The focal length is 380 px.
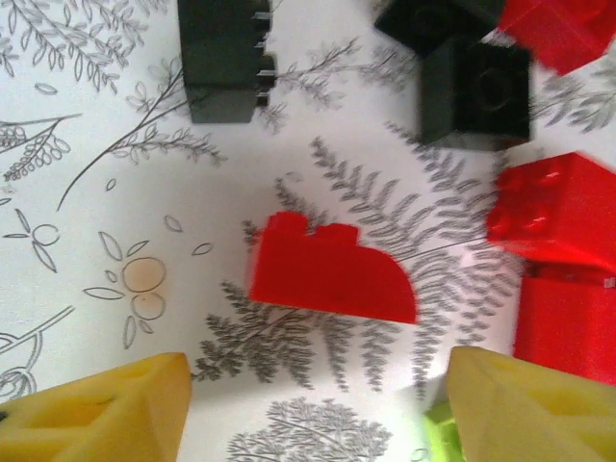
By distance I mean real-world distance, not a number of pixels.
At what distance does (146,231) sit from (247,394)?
6.3 cm

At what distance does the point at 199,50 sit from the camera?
93 mm

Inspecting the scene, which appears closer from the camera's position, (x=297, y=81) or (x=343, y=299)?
(x=343, y=299)

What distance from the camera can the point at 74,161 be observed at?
114mm

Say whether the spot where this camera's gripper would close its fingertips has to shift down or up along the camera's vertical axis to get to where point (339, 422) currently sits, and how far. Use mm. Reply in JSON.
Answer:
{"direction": "down", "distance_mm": 33}

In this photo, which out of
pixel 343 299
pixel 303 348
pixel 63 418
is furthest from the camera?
pixel 303 348

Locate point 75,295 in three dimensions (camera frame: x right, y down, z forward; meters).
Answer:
(-0.072, 0.020, 0.113)

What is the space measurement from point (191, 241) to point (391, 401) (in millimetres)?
91

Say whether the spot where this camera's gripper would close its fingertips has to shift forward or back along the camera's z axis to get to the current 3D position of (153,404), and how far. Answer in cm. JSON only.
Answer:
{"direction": "back", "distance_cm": 1.8}

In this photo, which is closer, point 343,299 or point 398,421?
point 343,299

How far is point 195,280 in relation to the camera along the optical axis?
121 millimetres

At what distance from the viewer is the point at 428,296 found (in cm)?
14.0

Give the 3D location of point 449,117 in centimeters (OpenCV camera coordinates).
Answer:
(4.4, -3.6, 11.8)

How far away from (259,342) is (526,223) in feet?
0.320

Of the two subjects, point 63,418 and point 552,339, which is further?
point 552,339

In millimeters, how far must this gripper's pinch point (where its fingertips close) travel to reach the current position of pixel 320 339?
37

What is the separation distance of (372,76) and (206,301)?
99 millimetres

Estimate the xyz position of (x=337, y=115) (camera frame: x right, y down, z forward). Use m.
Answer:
(0.009, -0.042, 0.134)

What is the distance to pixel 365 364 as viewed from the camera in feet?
0.440

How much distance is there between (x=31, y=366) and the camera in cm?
11.0

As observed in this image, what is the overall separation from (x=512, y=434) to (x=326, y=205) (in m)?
0.086

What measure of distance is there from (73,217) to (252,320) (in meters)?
0.064

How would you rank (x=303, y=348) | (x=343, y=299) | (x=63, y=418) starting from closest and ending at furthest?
(x=63, y=418) → (x=343, y=299) → (x=303, y=348)

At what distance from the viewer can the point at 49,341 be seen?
0.364 feet

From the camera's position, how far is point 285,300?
102 millimetres

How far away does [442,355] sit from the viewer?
0.463ft

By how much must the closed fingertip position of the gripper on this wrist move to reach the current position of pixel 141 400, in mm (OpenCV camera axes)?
(-34, -2, -23)
